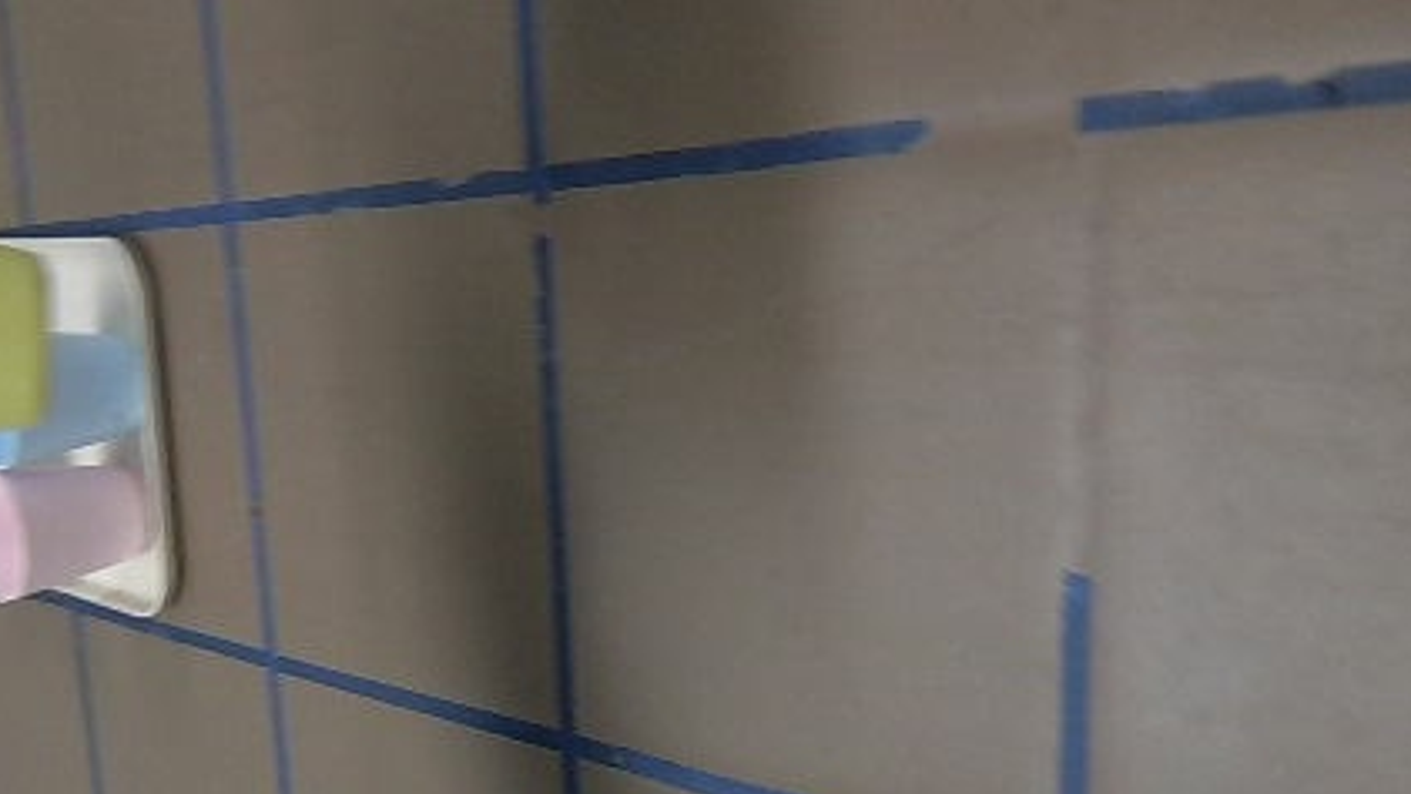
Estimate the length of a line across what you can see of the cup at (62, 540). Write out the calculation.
Actual size ≈ 6.4 cm
Endpoints: (43, 471), (73, 580)
Apparent size = √((73 − 43)² + (580 − 471)²) = 113 px
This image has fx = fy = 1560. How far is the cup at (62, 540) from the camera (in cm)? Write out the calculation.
Depth = focal length × actual size ÷ apparent size = 1560 × 6.4 ÷ 113 = 88.4 cm
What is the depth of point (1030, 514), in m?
0.489
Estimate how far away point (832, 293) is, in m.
0.527
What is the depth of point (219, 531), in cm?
86.5
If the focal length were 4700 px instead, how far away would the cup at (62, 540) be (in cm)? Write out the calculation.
Depth = focal length × actual size ÷ apparent size = 4700 × 6.4 ÷ 113 = 266.2 cm
